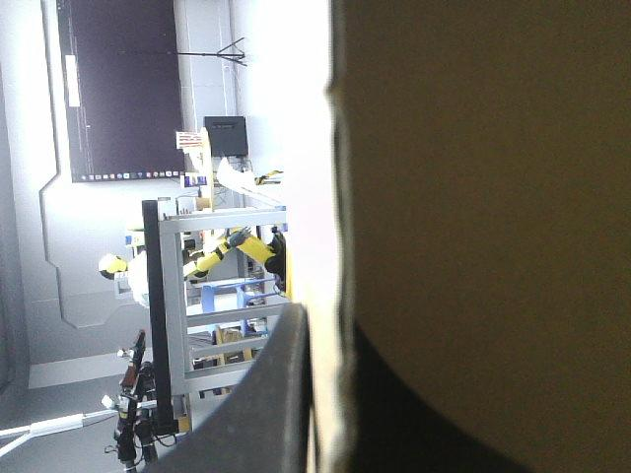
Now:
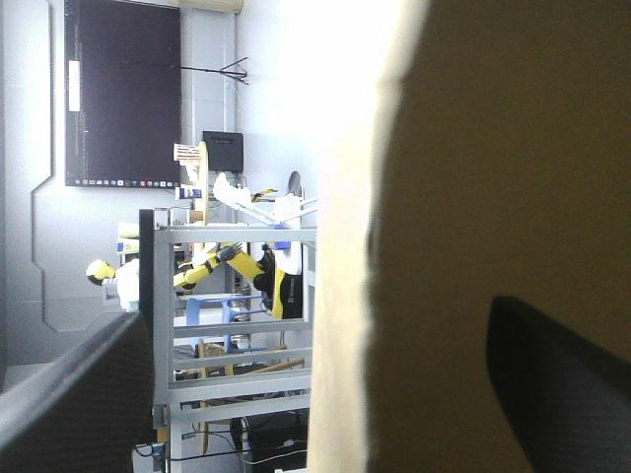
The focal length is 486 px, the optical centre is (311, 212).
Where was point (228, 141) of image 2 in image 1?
[230, 125]
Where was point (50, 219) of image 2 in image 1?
[60, 217]
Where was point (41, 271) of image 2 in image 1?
[56, 269]
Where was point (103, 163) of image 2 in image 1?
[107, 157]
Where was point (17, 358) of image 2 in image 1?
[39, 356]
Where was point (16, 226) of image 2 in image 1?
[27, 225]
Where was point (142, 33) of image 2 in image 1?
[135, 21]
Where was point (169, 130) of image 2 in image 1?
[169, 118]
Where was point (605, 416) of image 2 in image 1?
on the gripper
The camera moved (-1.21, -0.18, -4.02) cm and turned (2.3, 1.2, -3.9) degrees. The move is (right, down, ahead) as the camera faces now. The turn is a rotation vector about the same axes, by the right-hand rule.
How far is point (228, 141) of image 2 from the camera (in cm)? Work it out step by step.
Match in image 1: (230, 125)
Lens distortion: small
Corrected for the turn = (230, 125) rotated by (-2.3, -1.2, 3.9) degrees = (226, 139)
Parallax in x = 226 − 228 = -2 px, too small to triangulate
Depth ≈ 445.3 cm
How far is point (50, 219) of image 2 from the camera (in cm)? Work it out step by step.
Match in image 1: (60, 217)
Lens distortion: small
Corrected for the turn = (60, 217) rotated by (-2.3, -1.2, 3.9) degrees = (46, 219)
Parallax in x = 46 − 50 = -4 px, too small to triangulate
Depth ≈ 438.2 cm
